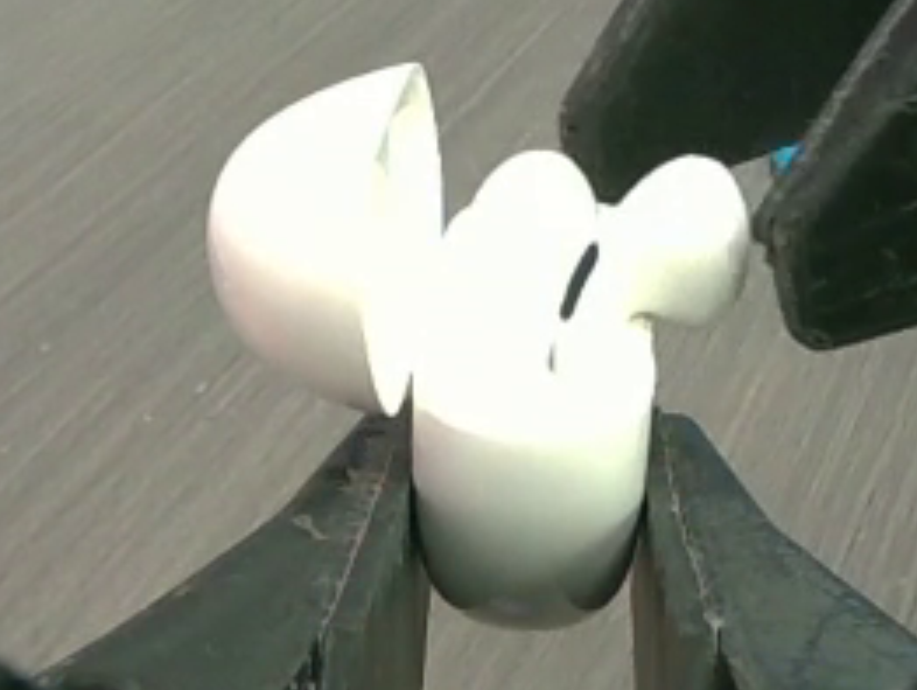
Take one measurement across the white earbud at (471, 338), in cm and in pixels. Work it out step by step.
True span ≈ 3.9 cm
Opposite edges: (210, 233), (651, 411)
Span in the image = √((651 - 210)² + (411 - 233)²) = 476 px
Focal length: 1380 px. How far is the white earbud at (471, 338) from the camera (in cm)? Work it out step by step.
Depth = focal length × true span / span in the image = 1380 × 3.9 / 476 = 11.3 cm
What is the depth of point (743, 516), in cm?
11.0
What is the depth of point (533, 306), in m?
0.117
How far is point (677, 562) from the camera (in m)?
0.100
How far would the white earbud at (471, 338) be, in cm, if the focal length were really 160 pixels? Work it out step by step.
Depth = focal length × true span / span in the image = 160 × 3.9 / 476 = 1.3 cm
